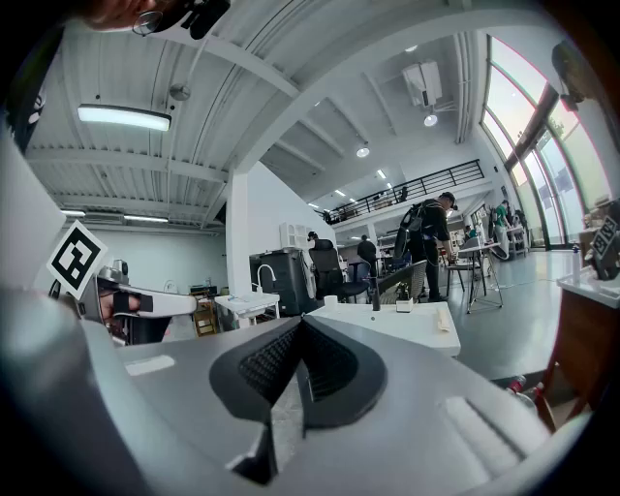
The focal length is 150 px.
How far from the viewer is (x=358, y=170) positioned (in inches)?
241.02

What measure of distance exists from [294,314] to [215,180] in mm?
2515

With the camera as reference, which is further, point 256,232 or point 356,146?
point 356,146

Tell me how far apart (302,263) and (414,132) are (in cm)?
677.3

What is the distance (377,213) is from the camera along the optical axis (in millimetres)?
5757

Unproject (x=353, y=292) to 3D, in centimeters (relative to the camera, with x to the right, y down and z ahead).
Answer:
(51.7, 52.1, 151.0)

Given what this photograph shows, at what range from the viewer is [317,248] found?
206.7 cm

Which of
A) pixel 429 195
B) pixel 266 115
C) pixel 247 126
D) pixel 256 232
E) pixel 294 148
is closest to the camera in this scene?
pixel 266 115

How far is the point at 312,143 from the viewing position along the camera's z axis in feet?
18.848

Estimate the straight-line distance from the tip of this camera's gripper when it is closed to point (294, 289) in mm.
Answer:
1801

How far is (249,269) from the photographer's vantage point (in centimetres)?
190.9

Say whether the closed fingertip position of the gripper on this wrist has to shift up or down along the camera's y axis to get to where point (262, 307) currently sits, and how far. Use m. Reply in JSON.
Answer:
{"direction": "down", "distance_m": 0.528}

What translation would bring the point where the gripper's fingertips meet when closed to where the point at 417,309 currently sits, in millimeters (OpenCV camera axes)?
(525, 251, 444)

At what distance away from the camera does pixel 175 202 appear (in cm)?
287.1

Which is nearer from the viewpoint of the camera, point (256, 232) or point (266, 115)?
point (266, 115)

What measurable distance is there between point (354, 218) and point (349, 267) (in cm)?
493.0

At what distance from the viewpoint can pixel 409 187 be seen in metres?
4.984

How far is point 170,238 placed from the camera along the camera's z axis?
358.4cm

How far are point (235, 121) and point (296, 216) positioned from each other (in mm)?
2830

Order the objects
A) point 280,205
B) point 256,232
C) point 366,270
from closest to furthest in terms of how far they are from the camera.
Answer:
point 366,270, point 256,232, point 280,205

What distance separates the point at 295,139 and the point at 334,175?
259.4 cm

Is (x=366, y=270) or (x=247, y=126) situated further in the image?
(x=366, y=270)

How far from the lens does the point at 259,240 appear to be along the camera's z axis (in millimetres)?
3025

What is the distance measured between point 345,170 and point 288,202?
429.1cm

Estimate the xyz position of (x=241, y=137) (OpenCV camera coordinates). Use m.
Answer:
(-0.910, -1.530, 1.716)

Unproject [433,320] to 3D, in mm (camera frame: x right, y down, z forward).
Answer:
(485, 288, 413)

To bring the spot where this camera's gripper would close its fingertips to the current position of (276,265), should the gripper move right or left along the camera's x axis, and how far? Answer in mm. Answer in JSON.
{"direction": "left", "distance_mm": 387}
